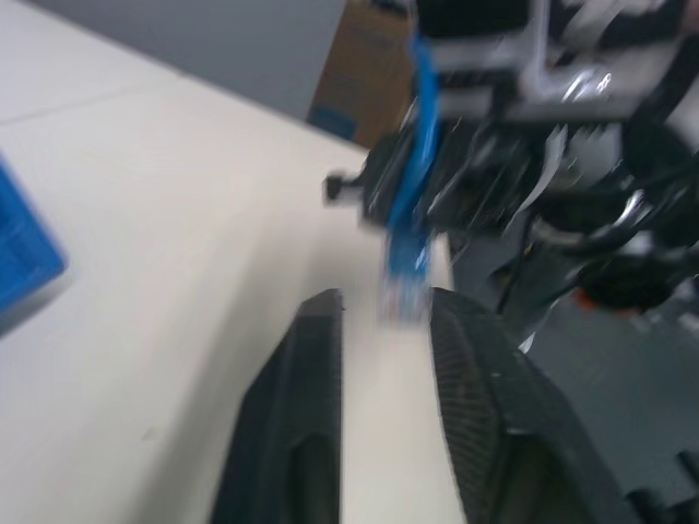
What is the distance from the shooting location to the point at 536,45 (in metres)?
0.143

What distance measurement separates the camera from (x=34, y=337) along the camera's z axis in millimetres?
190

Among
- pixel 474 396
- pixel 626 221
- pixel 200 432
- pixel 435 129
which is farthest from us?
pixel 626 221

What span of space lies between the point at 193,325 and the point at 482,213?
0.166 metres

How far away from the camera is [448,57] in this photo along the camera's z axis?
0.510 ft

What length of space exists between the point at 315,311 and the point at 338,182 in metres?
0.092

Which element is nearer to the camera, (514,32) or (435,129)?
(435,129)

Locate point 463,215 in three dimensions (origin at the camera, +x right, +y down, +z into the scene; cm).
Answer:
(3.4, -1.5, 12.9)

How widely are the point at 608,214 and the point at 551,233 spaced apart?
3.9 centimetres

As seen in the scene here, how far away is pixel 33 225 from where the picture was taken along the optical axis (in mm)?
199

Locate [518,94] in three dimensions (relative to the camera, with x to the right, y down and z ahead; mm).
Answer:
(58, -59, 147)

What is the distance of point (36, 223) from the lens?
0.200 metres

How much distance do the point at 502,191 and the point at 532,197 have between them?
31 mm

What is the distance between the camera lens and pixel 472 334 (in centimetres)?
7.5

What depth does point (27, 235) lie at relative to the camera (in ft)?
0.634

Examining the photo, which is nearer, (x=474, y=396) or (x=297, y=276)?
(x=474, y=396)

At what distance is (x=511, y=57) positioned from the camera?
14.6cm

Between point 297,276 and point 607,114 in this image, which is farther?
point 297,276

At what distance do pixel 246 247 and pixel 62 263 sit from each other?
0.125 meters

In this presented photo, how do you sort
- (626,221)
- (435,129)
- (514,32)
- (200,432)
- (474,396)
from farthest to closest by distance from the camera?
(626,221) → (200,432) → (514,32) → (435,129) → (474,396)

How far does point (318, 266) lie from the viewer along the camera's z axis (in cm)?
32.5

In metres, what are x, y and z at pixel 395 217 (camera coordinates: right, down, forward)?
(0.012, -0.012, 0.113)
